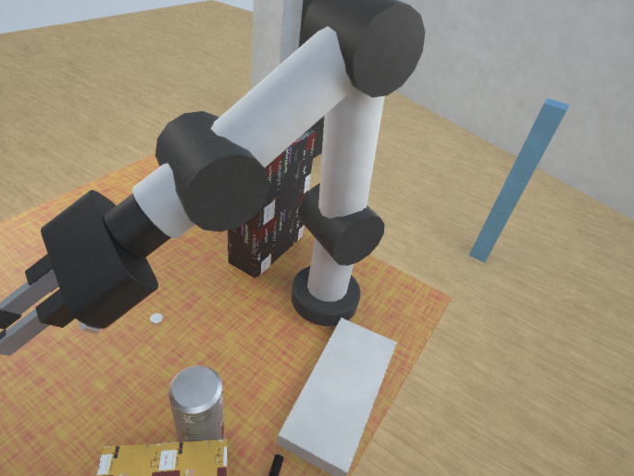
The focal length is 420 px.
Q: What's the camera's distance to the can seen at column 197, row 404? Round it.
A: 40 centimeters
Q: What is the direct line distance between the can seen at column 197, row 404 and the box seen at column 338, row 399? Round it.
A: 21 centimeters
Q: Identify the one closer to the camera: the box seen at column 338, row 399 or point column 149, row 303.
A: the box seen at column 338, row 399
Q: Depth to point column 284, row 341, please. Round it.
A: 63 centimeters
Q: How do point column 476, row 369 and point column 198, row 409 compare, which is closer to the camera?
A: point column 198, row 409
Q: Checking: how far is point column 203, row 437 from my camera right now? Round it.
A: 44 centimeters
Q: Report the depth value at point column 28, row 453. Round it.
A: 47 centimeters
